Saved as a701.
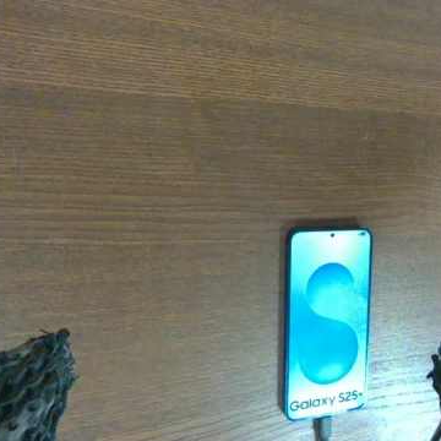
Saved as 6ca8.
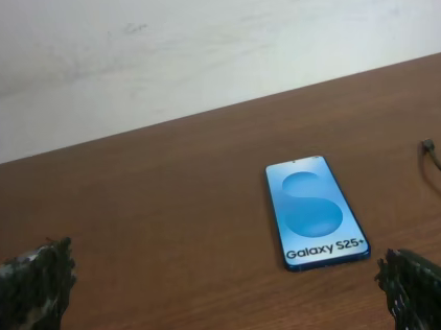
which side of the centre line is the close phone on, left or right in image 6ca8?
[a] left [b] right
b
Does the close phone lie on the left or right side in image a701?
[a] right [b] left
a
